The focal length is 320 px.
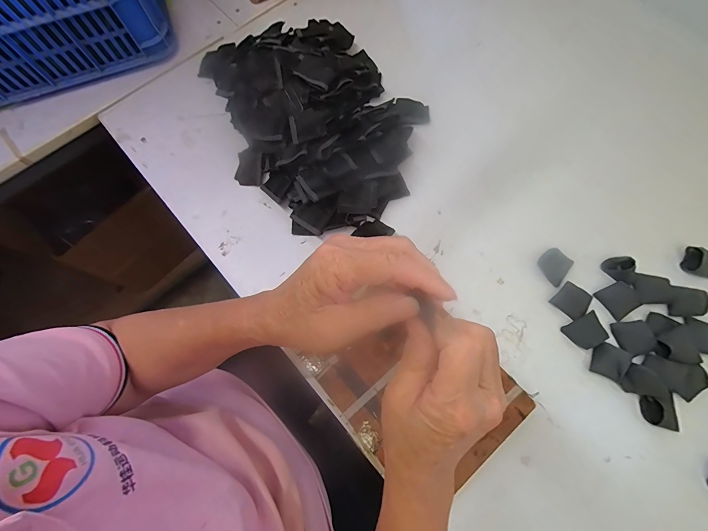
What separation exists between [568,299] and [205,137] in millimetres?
593

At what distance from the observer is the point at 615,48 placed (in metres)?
0.561

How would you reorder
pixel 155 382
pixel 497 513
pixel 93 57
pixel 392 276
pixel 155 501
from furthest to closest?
pixel 93 57, pixel 497 513, pixel 155 382, pixel 155 501, pixel 392 276

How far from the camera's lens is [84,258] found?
2.819 feet

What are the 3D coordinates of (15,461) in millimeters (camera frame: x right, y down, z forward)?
(-173, 100, 166)

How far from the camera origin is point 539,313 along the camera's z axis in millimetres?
418

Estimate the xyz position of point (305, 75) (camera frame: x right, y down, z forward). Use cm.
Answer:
(-7.1, -27.6, 47.0)

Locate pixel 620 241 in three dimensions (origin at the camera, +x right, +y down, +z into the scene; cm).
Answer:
(35.9, -3.2, 43.7)

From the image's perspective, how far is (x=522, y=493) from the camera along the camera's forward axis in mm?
360

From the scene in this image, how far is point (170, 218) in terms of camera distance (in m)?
0.899

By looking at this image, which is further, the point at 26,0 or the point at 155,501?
the point at 26,0

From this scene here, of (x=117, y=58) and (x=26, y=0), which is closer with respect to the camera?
(x=26, y=0)

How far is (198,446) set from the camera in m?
0.295

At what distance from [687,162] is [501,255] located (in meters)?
0.310

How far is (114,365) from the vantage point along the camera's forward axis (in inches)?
10.67

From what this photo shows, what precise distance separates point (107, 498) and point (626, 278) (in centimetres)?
55.6

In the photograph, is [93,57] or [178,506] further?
[93,57]

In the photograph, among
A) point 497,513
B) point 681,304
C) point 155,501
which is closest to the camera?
point 155,501

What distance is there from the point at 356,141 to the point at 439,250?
0.187 m

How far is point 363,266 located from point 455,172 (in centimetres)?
38.2

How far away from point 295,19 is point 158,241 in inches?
27.52

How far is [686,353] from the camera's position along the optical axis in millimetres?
373

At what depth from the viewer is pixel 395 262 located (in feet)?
0.576
